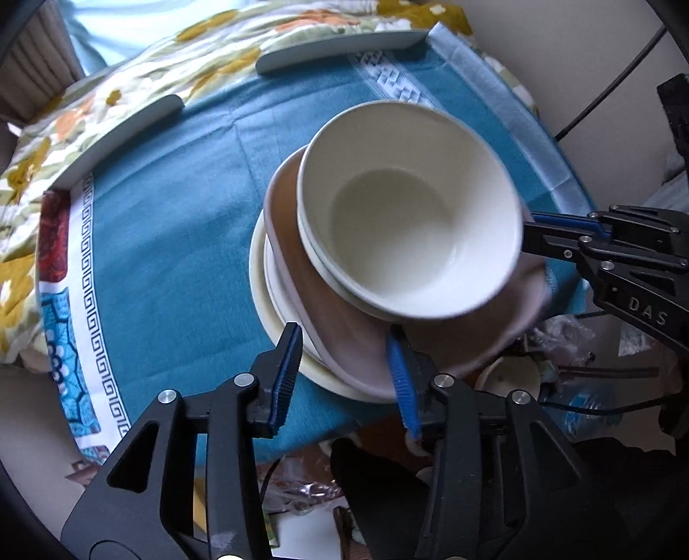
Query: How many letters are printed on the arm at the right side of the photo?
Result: There are three letters printed on it.
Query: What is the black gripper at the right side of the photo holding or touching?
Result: It appears to be gripping or touching the edge of a white bowl.
Query: Tell me how far into the scene point column 404, row 258 sits, measured from the camera. Round it.
Result: roughly 5 inches
Query: Point column 249, row 206 or point column 336, row 159, farther from camera?
Result: point column 249, row 206
Query: Give me the range from the camera to the blue tablecloth at column 164, row 241. Round it.
Result: roughly 8 inches
Query: How distant is point column 268, row 315 from the blue tablecloth at column 164, row 241? Round it.
Result: roughly 6 inches
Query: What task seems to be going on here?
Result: Dishes seem to be getting stacked or unstacked on a table.
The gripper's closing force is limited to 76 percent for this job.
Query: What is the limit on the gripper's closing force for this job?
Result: The closing force is limited to 76 percent.
